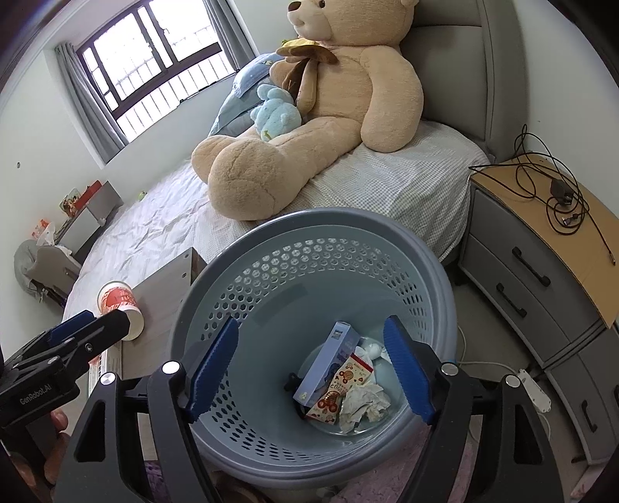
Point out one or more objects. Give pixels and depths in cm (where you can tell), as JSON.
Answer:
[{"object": "light blue box", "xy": [327, 366], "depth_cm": 34.9}, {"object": "nightstand", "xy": [541, 247]}, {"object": "red-and-white snack wrapper", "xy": [342, 391], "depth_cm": 33.3}, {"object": "blue-grey perforated waste basket", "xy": [432, 267], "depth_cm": 15.9}, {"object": "red-and-white paper cup", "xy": [118, 303], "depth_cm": 24.7}]

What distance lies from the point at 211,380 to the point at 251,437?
0.518ft

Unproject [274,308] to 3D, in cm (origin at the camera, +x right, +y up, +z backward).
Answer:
(-5.3, -6.3, -33.6)

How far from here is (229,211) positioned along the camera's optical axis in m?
0.437

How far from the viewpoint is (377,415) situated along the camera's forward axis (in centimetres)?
29.0

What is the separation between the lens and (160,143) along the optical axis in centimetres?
132.2

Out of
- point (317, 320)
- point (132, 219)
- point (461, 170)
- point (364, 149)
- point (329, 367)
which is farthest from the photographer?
point (132, 219)

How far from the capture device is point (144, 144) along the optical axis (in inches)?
50.05

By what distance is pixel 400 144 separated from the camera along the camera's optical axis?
53.9 cm

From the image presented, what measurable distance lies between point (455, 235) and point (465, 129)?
0.339m

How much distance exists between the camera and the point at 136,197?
1.356m

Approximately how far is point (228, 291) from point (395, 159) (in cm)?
49.1

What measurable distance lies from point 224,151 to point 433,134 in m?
0.561

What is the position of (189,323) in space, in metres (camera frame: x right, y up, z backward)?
(-0.134, -0.065, -0.232)

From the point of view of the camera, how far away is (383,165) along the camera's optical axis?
0.520 metres

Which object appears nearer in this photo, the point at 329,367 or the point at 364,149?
the point at 329,367

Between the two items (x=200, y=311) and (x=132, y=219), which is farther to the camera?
(x=132, y=219)

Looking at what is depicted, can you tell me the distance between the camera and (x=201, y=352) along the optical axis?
0.277ft
